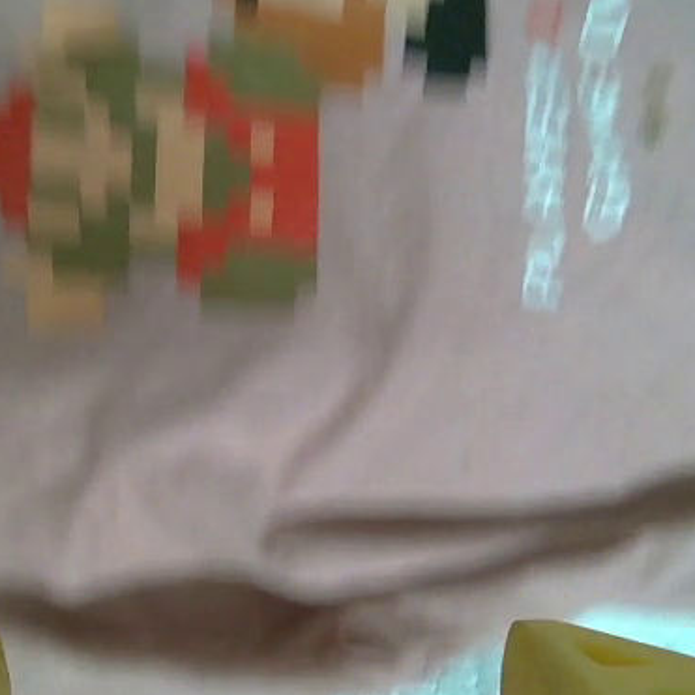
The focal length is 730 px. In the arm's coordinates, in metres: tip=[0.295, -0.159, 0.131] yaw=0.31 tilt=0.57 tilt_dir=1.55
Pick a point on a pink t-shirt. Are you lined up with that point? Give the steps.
Pink t-shirt: pixel (197, 576)
Going straight down, the gripper lands at: (169, 542)
Offset right in the image ≈ 0.007 m
Offset up in the image ≈ -0.010 m
Image right, in the arm's axes = (cos(yaw), sin(yaw)) = (cos(0.31), sin(0.31)) = (0.952, 0.305)
Image up, in the arm's axes = (-sin(yaw), cos(yaw)) = (-0.305, 0.952)
Move = offset right * image right + offset up * image up = 0.007 * (0.952, 0.305) + (-0.010) * (-0.305, 0.952) = (0.010, -0.007) m
New position = tip + move = (0.295, -0.159) + (0.010, -0.007) = (0.305, -0.166) m
Distance to move = sqrt(0.010^2 + (-0.007)^2) = 0.012 m
Lined up (within 0.02 m)? 0.012 < 0.02, so yes
